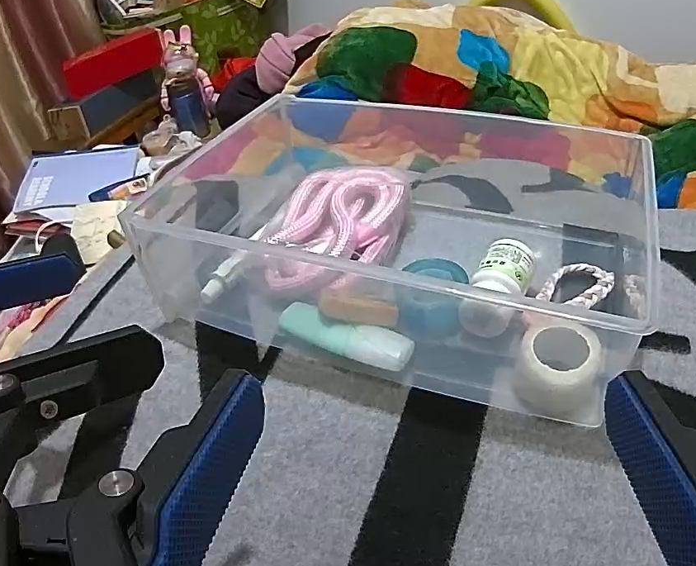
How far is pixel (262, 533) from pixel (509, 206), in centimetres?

24.5 cm.

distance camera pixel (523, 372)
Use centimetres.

19.5 cm.

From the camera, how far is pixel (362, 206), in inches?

13.2 in.

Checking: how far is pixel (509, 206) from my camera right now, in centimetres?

31.9 cm.

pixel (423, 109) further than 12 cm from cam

Yes.

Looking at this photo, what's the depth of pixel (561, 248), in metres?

0.296 m.

